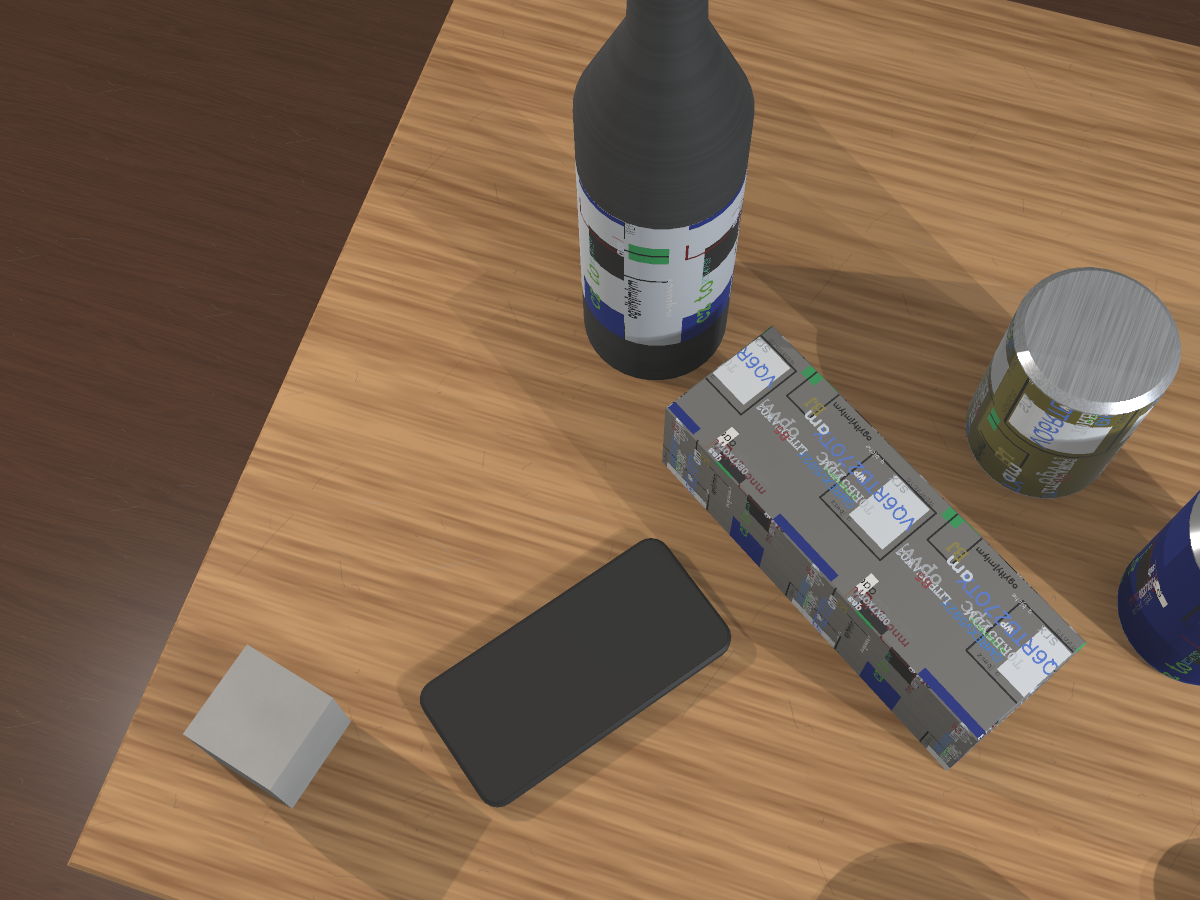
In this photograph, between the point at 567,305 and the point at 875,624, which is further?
the point at 567,305

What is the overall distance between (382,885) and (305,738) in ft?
0.26

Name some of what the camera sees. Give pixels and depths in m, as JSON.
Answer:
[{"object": "box", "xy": [864, 547], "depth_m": 0.674}, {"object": "can", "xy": [1071, 381], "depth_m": 0.657}]

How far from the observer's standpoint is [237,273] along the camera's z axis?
1521 mm

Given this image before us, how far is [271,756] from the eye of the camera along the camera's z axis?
661 millimetres

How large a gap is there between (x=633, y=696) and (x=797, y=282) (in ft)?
0.80

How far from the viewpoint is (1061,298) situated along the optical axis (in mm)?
673

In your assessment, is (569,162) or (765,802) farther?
(569,162)

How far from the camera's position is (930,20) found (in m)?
0.87

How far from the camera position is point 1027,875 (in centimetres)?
68.2

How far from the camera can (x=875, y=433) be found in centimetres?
69.5

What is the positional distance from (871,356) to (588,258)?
173 mm

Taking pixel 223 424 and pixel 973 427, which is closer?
pixel 973 427

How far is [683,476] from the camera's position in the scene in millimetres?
749

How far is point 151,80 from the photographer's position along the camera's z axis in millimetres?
1616

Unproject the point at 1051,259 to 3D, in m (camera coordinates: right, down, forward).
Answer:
(0.243, -0.102, 0.807)

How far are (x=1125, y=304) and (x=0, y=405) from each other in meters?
1.15

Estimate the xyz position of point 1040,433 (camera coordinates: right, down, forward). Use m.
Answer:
(0.202, -0.008, 0.688)
